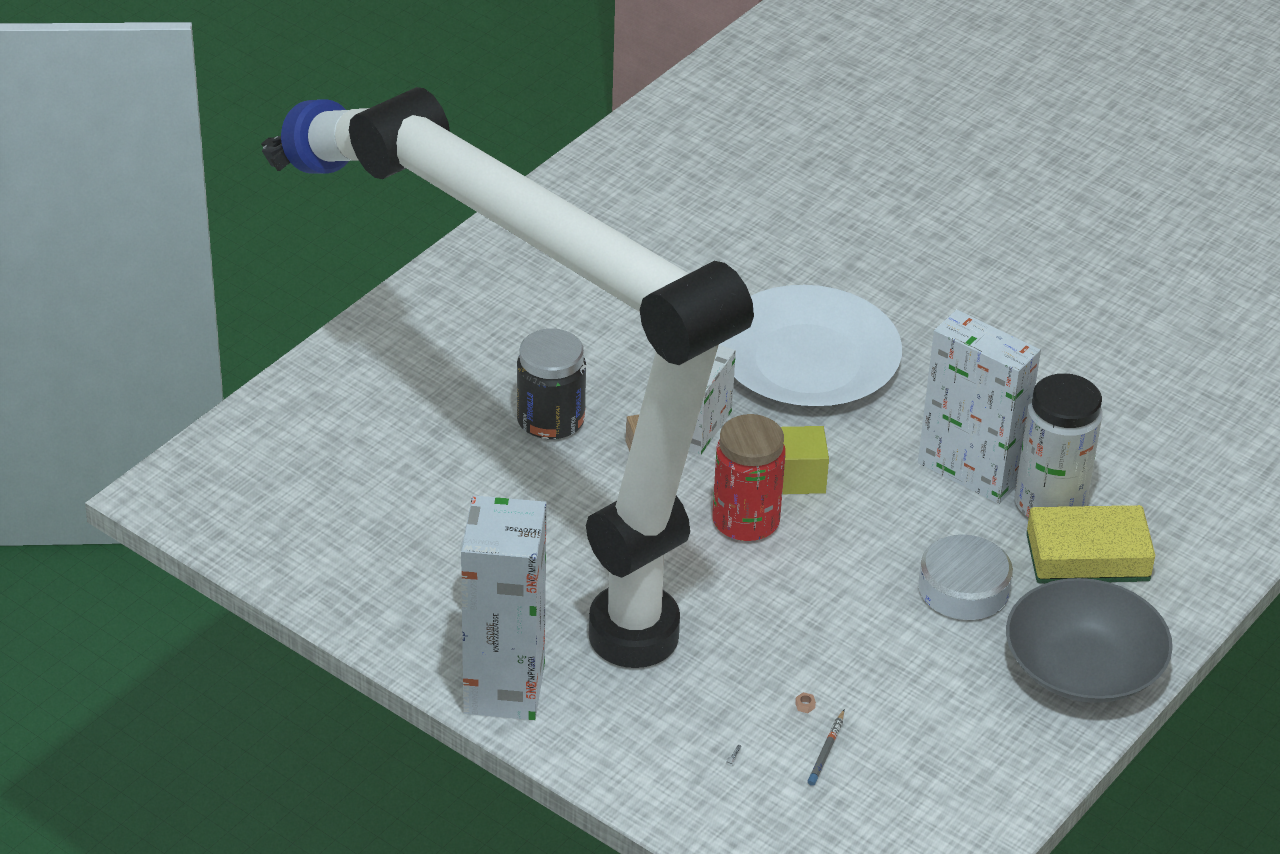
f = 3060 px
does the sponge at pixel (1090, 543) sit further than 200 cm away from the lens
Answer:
Yes
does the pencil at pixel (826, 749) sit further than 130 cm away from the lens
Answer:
Yes
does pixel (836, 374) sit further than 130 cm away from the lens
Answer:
Yes
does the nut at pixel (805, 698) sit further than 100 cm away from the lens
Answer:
Yes
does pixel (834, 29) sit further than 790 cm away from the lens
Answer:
No
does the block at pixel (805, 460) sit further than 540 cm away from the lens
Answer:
No
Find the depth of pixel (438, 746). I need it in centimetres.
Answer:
Roughly 363 cm
